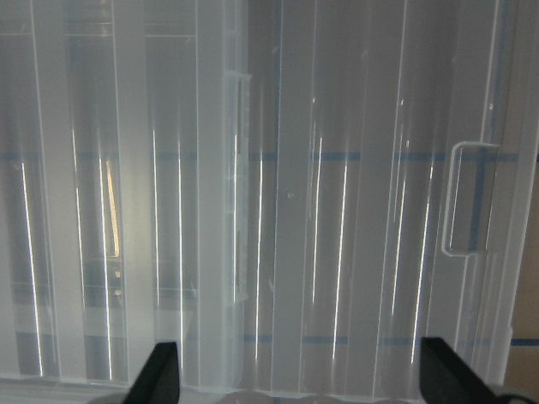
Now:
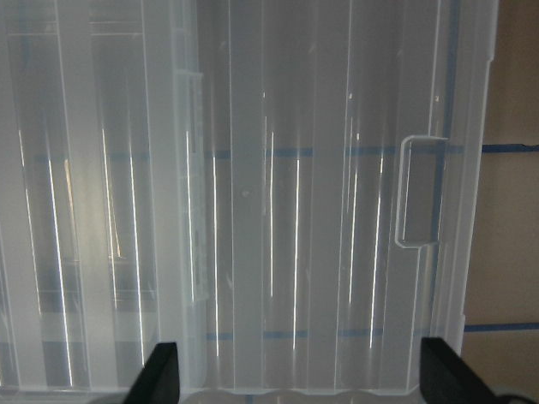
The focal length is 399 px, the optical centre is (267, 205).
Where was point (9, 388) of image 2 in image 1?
[50, 379]
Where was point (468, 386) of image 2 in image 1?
on the gripper
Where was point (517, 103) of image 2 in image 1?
out of view
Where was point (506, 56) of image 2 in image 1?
out of view
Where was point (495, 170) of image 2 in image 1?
out of view
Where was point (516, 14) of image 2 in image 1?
out of view
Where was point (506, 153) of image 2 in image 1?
out of view
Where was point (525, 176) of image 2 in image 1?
out of view
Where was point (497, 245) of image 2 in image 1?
out of view
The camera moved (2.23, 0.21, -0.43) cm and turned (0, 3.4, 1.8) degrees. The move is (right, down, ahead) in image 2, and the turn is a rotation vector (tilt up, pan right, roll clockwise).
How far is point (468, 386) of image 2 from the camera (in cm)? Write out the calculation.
Match in image 1: it moves with the camera, so can't triangulate
Depth by eye ≈ 11.2 cm
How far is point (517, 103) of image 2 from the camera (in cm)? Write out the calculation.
Match in image 1: out of view, so can't triangulate
Depth by eye ≈ 47.4 cm
